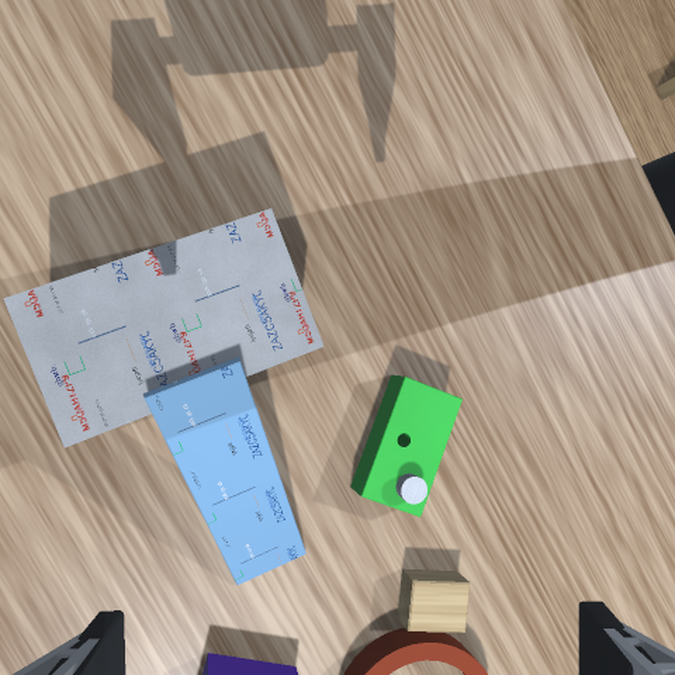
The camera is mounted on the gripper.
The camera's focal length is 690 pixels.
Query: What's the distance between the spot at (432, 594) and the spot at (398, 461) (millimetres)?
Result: 82 millimetres
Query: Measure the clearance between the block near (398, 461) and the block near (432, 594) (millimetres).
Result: 38 millimetres
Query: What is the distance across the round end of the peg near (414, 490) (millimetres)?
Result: 15 millimetres
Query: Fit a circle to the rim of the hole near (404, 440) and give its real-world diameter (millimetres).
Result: 8 millimetres
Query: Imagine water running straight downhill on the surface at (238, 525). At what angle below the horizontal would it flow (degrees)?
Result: 39 deg
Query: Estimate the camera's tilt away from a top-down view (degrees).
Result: 11 deg
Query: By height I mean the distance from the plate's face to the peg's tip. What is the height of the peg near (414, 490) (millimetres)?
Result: 11 millimetres
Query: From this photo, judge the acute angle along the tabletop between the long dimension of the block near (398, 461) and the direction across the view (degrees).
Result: 69 deg
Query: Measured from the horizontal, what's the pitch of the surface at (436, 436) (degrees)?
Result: 0 deg
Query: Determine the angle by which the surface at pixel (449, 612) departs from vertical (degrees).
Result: 90 deg
